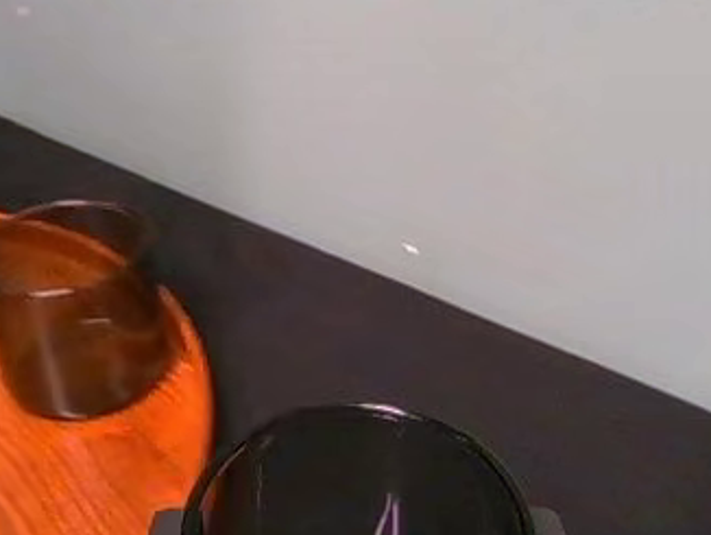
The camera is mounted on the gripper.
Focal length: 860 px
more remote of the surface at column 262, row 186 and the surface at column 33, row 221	the surface at column 262, row 186
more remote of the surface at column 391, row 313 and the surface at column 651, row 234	the surface at column 391, row 313
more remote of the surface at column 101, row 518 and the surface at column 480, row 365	the surface at column 480, row 365
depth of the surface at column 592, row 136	334mm
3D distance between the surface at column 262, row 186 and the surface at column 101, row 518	222mm
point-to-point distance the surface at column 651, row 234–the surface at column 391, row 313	119mm
